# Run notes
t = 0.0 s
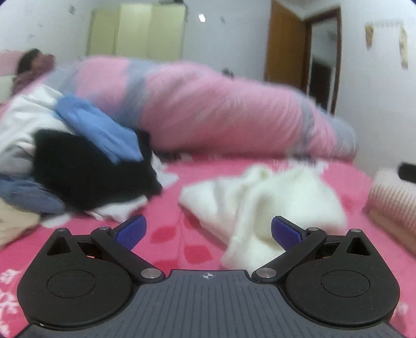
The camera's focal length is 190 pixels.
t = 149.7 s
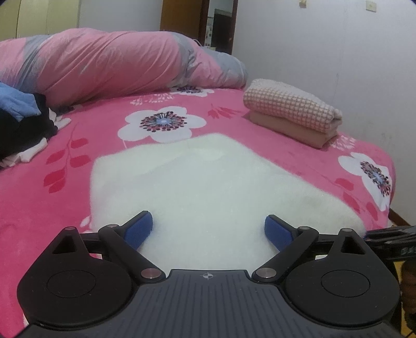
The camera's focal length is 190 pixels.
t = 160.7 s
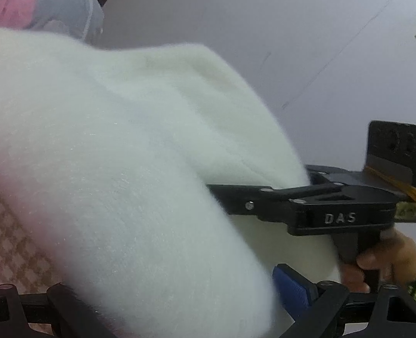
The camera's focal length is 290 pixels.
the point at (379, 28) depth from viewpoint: 88.2 cm
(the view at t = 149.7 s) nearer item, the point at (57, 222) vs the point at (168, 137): the point at (57, 222)
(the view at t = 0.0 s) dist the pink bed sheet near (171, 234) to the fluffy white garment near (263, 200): 18.3 cm
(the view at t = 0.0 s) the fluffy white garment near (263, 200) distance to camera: 23.7 cm
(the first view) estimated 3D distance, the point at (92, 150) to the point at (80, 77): 24.6 cm
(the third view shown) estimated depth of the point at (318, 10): 97.9 cm
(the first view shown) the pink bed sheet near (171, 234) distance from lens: 33.4 cm
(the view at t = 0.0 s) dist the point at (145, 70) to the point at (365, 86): 177.4 cm
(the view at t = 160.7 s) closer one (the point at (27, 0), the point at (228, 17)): the point at (27, 0)
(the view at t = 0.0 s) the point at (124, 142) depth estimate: 45.3 cm
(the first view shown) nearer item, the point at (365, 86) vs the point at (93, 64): the point at (93, 64)
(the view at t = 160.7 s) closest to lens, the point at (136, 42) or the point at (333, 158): the point at (333, 158)
